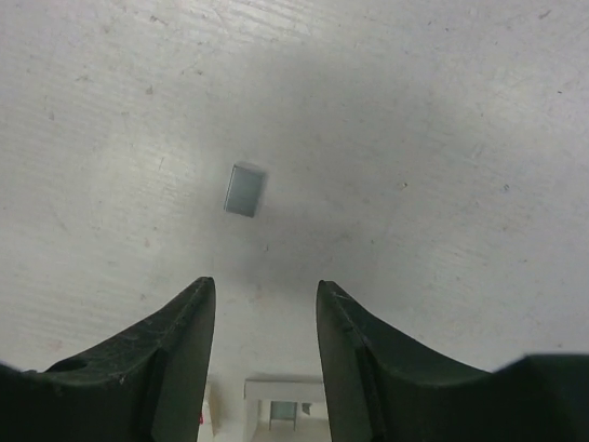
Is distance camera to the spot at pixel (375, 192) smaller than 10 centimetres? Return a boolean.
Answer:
False
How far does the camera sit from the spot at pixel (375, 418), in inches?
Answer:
The camera sees the spot at pixel (375, 418) at a depth of 2.7 inches.
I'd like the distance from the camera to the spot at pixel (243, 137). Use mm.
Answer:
Measured from the camera, the spot at pixel (243, 137) is 166 millimetres away.
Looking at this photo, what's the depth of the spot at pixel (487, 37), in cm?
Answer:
Seen from the camera, the spot at pixel (487, 37) lies at a depth of 16.0 centimetres.
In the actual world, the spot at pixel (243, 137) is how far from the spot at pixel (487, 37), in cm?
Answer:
Taking depth into account, the spot at pixel (243, 137) and the spot at pixel (487, 37) are 9.7 centimetres apart.
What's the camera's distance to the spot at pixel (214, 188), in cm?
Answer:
The camera is separated from the spot at pixel (214, 188) by 17.2 centimetres.
